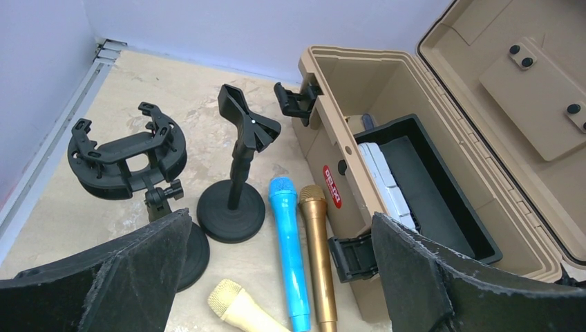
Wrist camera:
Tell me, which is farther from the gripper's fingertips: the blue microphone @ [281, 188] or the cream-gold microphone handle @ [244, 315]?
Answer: the blue microphone
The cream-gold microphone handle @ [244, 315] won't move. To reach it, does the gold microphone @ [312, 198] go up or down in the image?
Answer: down
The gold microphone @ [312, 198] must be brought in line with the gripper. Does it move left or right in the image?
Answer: left
